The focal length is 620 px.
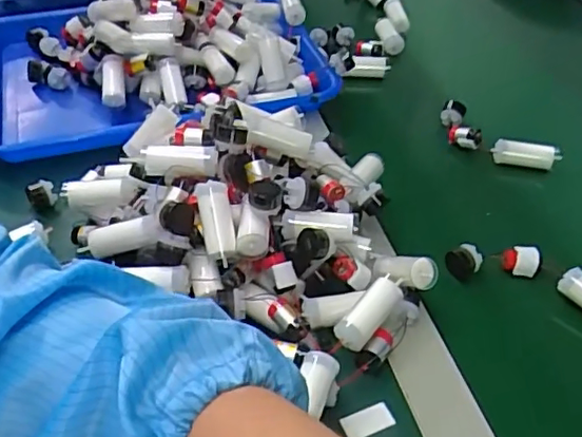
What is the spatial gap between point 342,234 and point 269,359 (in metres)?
0.17

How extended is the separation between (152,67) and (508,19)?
57.8 cm

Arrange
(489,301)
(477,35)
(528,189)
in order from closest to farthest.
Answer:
(489,301)
(477,35)
(528,189)

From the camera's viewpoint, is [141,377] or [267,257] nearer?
[141,377]

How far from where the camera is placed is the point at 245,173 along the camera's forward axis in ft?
1.42

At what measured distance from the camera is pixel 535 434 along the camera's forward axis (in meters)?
0.53

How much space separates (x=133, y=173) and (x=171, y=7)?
0.23m

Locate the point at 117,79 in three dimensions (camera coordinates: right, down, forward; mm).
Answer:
(-164, -131, 591)

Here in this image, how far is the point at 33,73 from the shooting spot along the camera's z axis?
0.63 meters

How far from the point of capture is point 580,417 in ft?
1.69

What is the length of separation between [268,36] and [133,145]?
0.18 meters

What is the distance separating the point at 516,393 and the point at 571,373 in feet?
0.16

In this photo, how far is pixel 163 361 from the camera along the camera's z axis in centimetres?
23.4

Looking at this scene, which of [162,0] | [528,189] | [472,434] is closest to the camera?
[472,434]

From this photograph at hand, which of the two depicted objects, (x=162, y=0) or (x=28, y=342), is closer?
(x=28, y=342)

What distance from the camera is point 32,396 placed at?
26.3 cm

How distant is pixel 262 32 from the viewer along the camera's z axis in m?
0.61

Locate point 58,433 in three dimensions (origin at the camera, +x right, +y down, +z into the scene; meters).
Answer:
(-0.090, 0.083, 0.243)

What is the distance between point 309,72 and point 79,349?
42.9cm

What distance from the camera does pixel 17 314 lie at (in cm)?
27.6

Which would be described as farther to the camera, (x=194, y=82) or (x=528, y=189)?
(x=528, y=189)

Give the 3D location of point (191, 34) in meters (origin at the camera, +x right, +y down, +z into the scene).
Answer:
(-0.099, -0.183, 0.621)

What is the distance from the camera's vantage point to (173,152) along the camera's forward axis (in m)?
0.44
